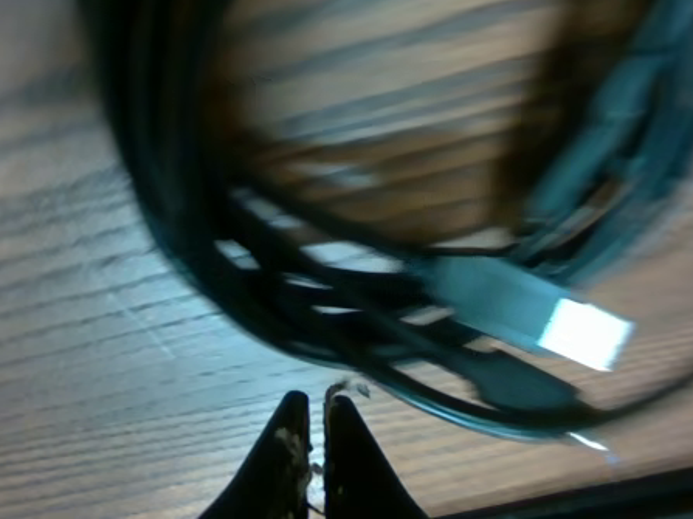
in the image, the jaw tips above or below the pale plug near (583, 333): Below.
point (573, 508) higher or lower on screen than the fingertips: Lower.
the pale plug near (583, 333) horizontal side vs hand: Right.
